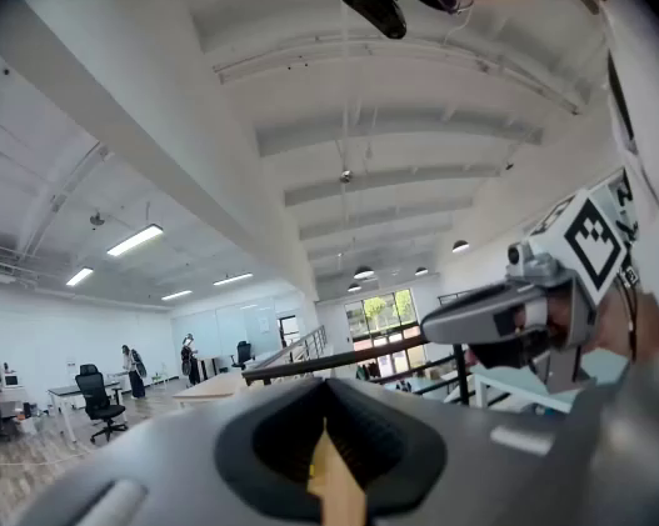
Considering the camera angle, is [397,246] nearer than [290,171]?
No

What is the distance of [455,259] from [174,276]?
985.4 cm

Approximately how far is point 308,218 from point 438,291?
5506 millimetres

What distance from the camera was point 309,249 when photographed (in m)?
6.028

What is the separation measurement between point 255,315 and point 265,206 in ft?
14.016

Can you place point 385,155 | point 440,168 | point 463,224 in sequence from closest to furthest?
1. point 385,155
2. point 440,168
3. point 463,224

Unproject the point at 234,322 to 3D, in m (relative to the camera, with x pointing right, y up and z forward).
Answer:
(-3.048, -1.889, 5.417)

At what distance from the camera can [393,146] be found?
306.8 centimetres

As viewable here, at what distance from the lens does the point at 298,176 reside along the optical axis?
10.974 ft

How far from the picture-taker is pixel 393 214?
517.4cm

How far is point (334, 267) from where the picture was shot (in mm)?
6911

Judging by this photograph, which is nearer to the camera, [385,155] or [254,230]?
[254,230]

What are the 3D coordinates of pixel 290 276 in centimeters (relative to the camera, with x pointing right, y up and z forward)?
(-73.8, -25.8, 353.7)

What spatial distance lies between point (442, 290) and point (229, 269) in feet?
25.367

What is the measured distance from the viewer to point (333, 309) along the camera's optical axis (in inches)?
262.98

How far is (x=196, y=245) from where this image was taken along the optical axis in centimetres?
426.6

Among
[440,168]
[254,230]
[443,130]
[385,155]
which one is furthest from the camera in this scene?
[440,168]

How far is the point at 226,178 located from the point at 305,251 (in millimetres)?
4697

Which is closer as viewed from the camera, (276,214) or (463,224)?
(276,214)

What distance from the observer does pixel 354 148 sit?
9.558 ft

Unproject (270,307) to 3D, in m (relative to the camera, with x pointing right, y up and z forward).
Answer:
(-1.869, -1.419, 5.698)

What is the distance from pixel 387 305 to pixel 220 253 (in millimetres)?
5763

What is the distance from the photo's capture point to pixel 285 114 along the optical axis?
2.057 m
